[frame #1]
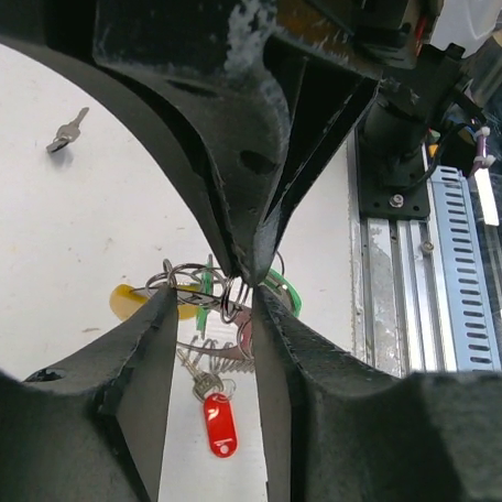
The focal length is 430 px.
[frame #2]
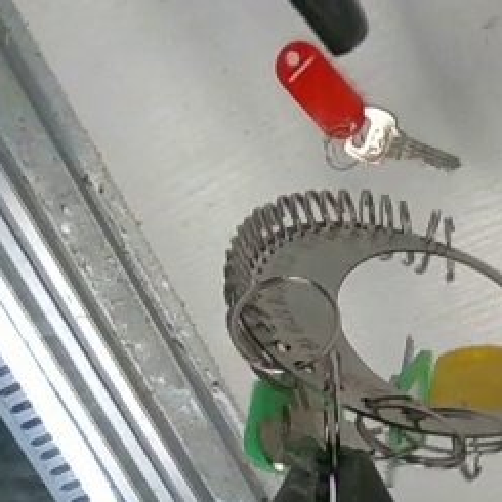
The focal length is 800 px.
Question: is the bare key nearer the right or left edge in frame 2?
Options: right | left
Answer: right

